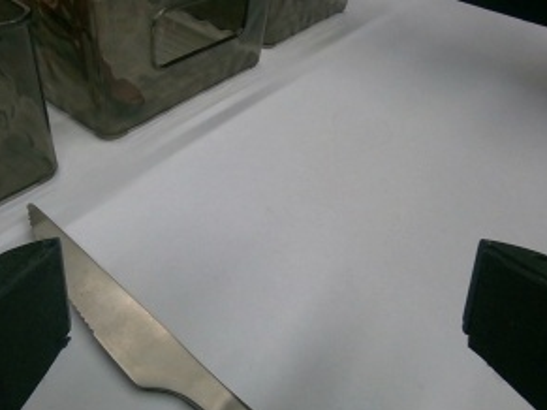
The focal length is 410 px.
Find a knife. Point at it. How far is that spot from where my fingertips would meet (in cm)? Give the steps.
Where the fingertips would meet: pixel (264, 252), depth: about 11.4 cm
Knife: pixel (151, 354), depth: about 14.8 cm
Forward = object depth - fingertip depth = 14.8 - 11.4 = 3.4 cm
Right of the fingertips: about -3.8 cm
Down from the fingertips: about 3.9 cm
Straight-line distance = sqrt(forward^2 + right^2 + down^2) = sqrt(3.4^2 + (-3.8)^2 + 3.9^2) = 6.4 cm
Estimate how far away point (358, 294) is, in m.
0.182
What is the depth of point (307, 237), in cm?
20.0
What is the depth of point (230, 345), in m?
0.157
